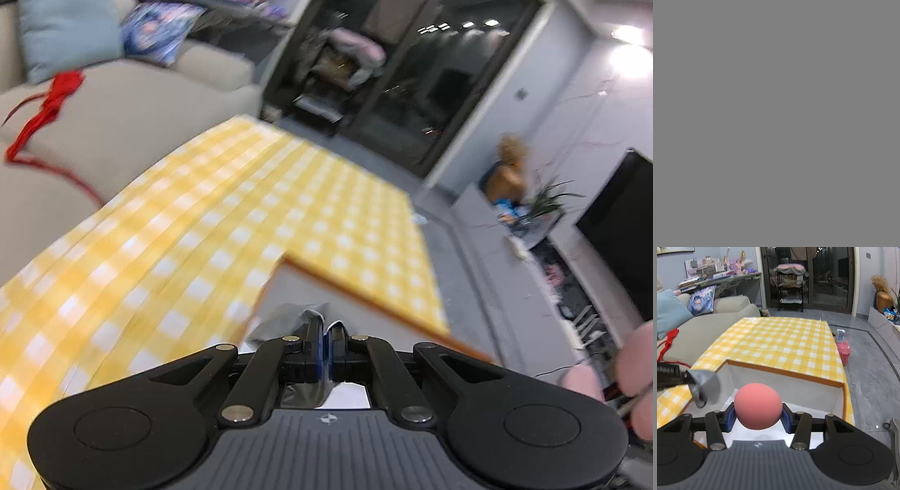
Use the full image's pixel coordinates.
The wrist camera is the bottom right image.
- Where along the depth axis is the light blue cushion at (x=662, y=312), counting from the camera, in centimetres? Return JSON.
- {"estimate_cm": 85.1}
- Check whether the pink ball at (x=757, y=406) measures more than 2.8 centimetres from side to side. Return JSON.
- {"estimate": true}
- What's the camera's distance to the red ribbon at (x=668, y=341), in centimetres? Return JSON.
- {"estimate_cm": 73.3}
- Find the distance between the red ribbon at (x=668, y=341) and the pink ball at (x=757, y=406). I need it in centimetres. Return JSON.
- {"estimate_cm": 87.4}
